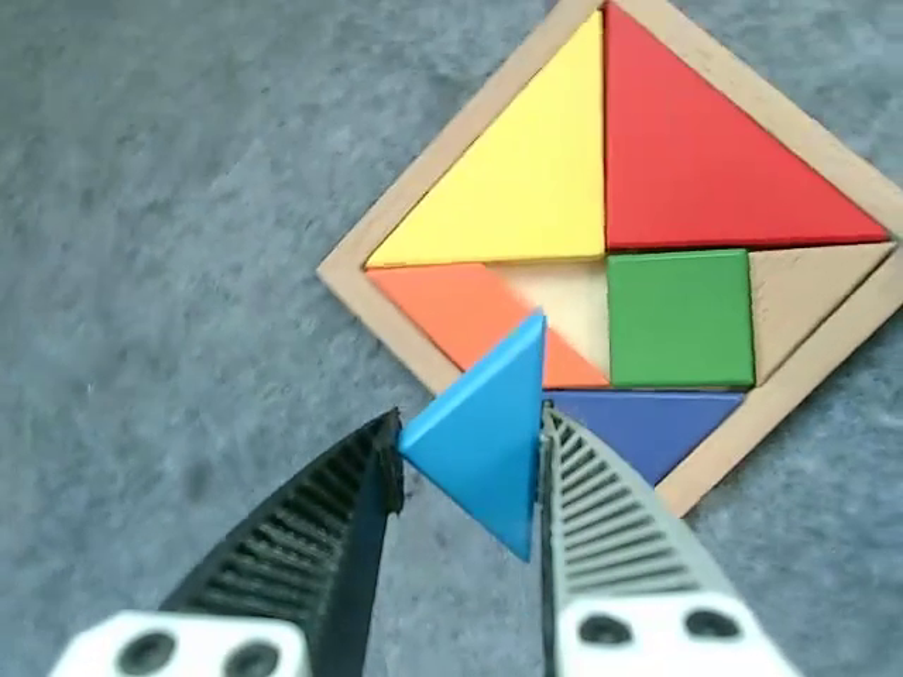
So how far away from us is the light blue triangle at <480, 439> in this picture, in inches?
about 4.5 in

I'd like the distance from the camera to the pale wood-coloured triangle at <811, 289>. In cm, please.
about 15.7 cm

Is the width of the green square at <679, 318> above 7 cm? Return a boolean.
false

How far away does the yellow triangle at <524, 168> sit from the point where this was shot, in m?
about 0.174 m

